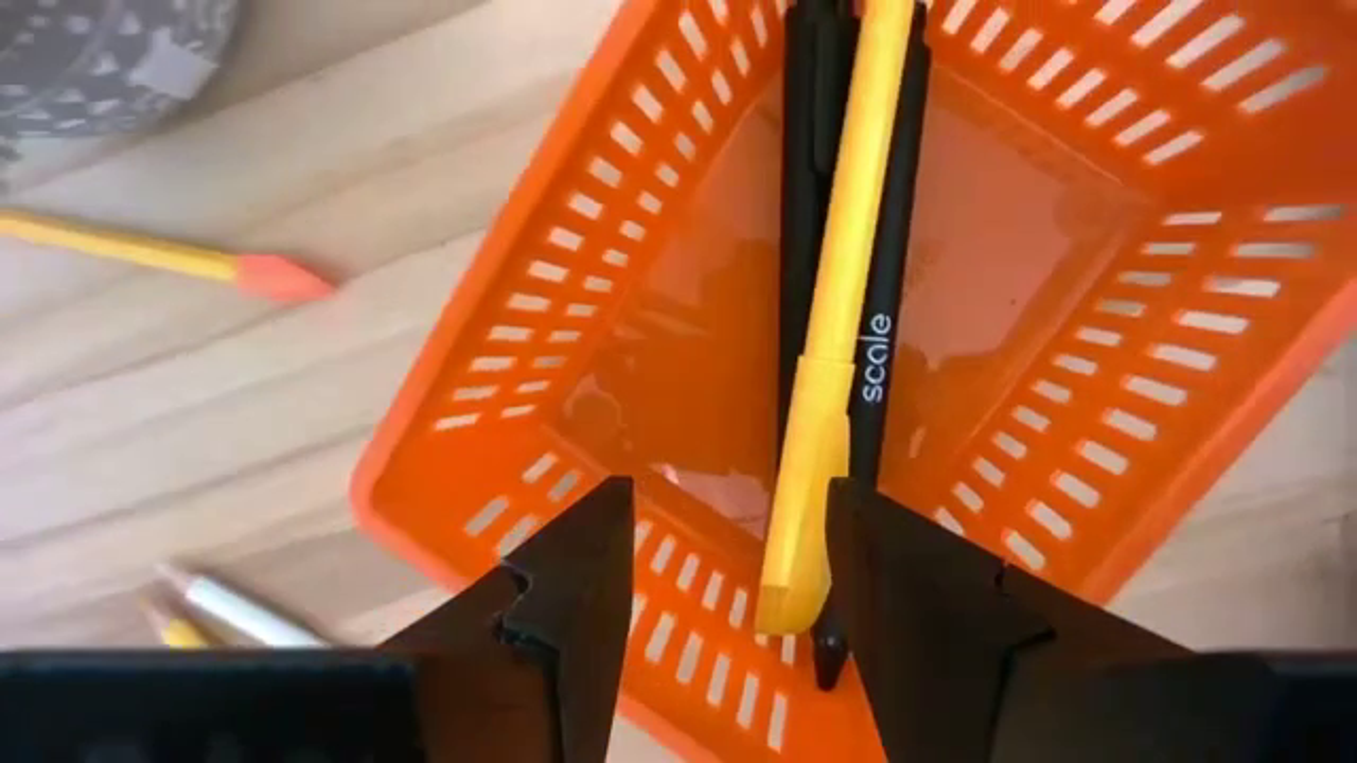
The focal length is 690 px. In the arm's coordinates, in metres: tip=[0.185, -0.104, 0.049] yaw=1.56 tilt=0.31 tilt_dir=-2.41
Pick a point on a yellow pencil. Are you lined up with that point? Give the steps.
Yellow pencil: at (834, 338)
Where the gripper would land: (767, 432)
Offset right in the picture ≈ 0.015 m
Offset up in the picture ≈ 0.024 m
Picture right, in the arm's axes = (cos(yaw), sin(yaw)) = (cos(1.56), sin(1.56)) = (0.011, 1.000)
Picture up, in the arm's axes = (-sin(yaw), cos(yaw)) = (-1.000, 0.011)
Move = offset right * picture right + offset up * picture up = 0.015 * (0.011, 1.000) + 0.024 * (-1.000, 0.011) = (-0.024, 0.015) m
Goal = tip + move = (0.185, -0.104) + (-0.024, 0.015) = (0.161, -0.089) m
Length of the move = sqrt((-0.024)^2 + 0.015^2) = 0.028 m
Lined up (within 0.02 m)? 0.028 >= 0.02, so no
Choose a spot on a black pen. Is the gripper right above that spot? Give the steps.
Black pen: at (887, 318)
Where the gripper would land: (767, 432)
Offset right in the picture ≈ 0.025 m
Offset up in the picture ≈ 0.027 m
Picture right, in the arm's axes = (cos(yaw), sin(yaw)) = (cos(1.56), sin(1.56)) = (0.011, 1.000)
Picture up, in the arm's axes = (-sin(yaw), cos(yaw)) = (-1.000, 0.011)
Move = offset right * picture right + offset up * picture up = 0.025 * (0.011, 1.000) + 0.027 * (-1.000, 0.011) = (-0.027, 0.025) m
Goal = tip + move = (0.185, -0.104) + (-0.027, 0.025) = (0.158, -0.079) m
Length of the move = sqrt((-0.027)^2 + 0.025^2) = 0.037 m
Lined up (within 0.02 m)? 0.037 >= 0.02, so no
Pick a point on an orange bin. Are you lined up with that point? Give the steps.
Orange bin: at (635, 276)
Where the gripper would land: (767, 432)
Offset right in the picture ≈ -0.030 m
Offset up in the picture ≈ 0.036 m
Picture right, in the arm's axes = (cos(yaw), sin(yaw)) = (cos(1.56), sin(1.56)) = (0.011, 1.000)
Picture up, in the arm's axes = (-sin(yaw), cos(yaw)) = (-1.000, 0.011)
Move = offset right * picture right + offset up * picture up = -0.030 * (0.011, 1.000) + 0.036 * (-1.000, 0.011) = (-0.036, -0.030) m
Goal = tip + move = (0.185, -0.104) + (-0.036, -0.030) = (0.149, -0.134) m
Length of the move = sqrt((-0.036)^2 + (-0.030)^2) = 0.047 m
Lined up (within 0.02 m)? 0.047 >= 0.02, so no
